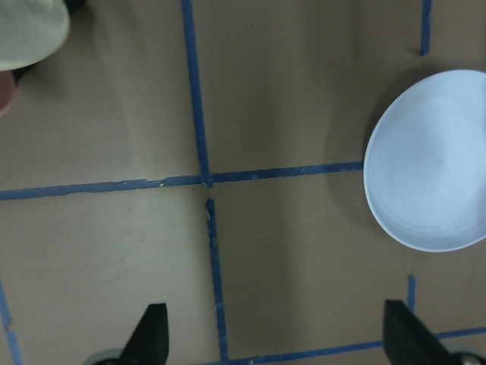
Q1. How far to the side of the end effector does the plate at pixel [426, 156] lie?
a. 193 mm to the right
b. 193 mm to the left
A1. a

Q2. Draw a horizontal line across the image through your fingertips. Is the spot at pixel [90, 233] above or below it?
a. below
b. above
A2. b

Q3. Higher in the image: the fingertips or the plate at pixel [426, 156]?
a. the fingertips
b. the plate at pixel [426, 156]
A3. b

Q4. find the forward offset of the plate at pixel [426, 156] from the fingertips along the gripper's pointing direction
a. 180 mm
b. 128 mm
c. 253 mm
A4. c

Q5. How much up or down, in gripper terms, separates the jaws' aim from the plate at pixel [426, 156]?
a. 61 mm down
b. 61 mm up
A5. b

